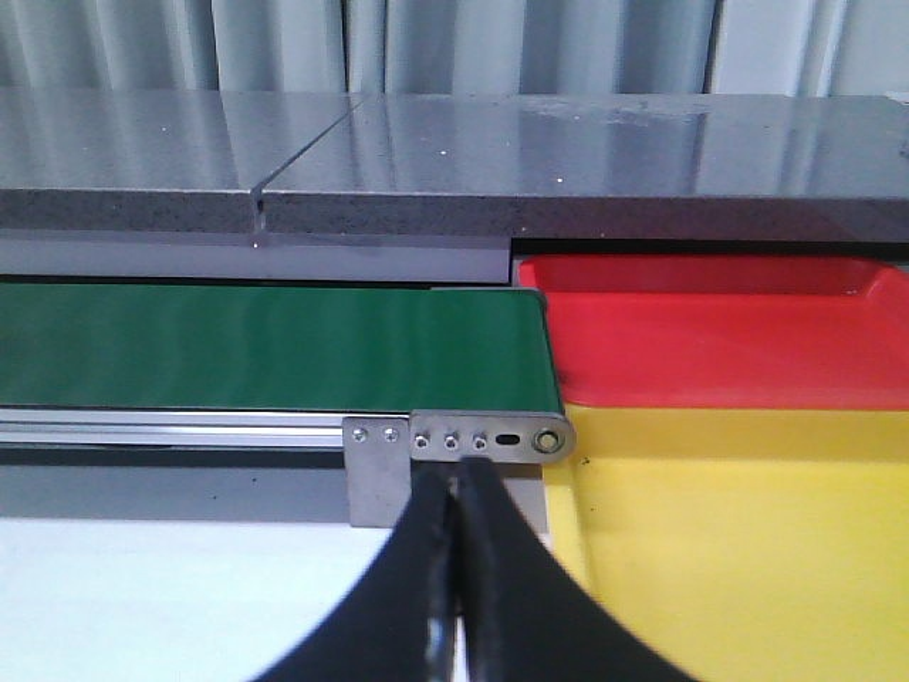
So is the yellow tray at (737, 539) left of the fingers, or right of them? right
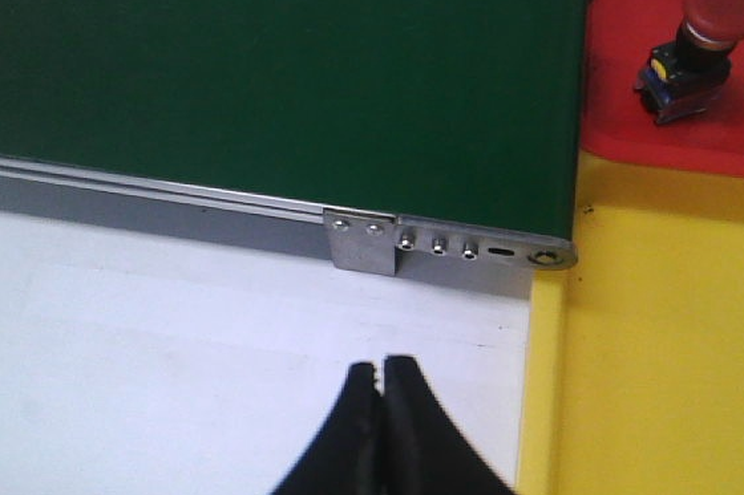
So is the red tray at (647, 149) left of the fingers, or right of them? right
